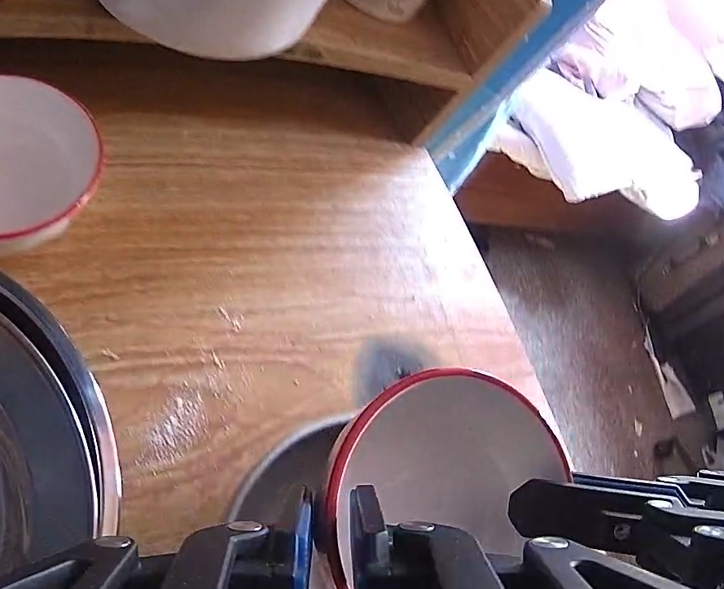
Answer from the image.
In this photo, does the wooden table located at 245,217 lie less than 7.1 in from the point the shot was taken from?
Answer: No.
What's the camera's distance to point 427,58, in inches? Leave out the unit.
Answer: 13.4
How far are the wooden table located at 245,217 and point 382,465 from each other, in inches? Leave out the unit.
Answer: 6.7
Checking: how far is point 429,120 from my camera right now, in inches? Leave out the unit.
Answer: 15.3
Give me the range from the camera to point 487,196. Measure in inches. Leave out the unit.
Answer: 51.3
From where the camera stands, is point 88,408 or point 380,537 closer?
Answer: point 380,537
